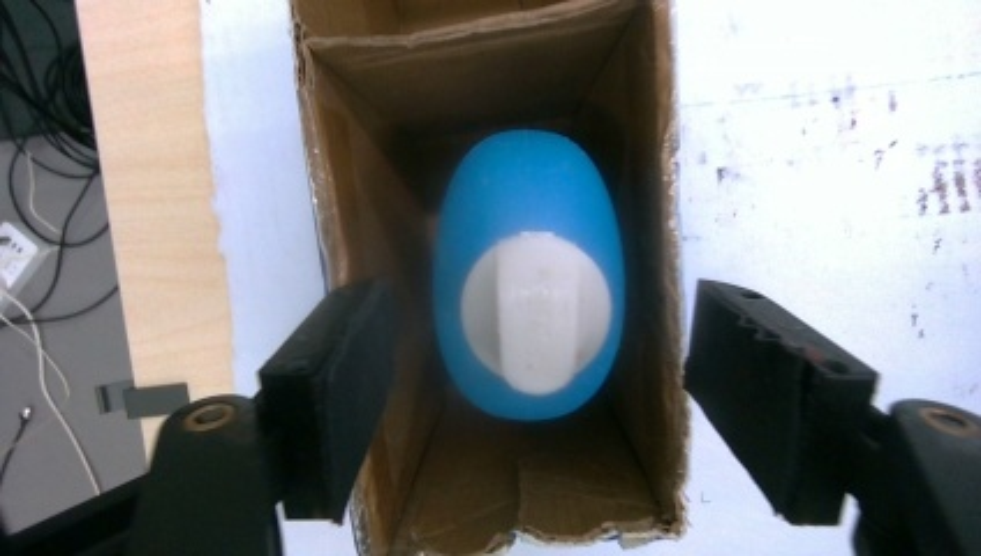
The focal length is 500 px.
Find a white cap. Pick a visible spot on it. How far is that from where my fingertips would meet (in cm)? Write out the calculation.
Where the fingertips would meet: pixel (533, 312), depth ~ 11.4 cm
White cap: pixel (535, 306), depth ~ 10.2 cm
Ahead = object depth - fingertip depth = 10.2 - 11.4 = -1.2 cm
Right of the fingertips ~ -0.1 cm
Down from the fingertips ~ -0.2 cm
Total distance = sqrt(ahead**2 + right**2 + down**2) = sqrt((-1.2)**2 + (-0.1)**2 + (-0.2)**2) = 1.2 cm
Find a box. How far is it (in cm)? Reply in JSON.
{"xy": [426, 75], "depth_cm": 16.8}
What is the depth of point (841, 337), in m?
0.298
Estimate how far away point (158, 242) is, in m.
0.332
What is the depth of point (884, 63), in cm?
28.5
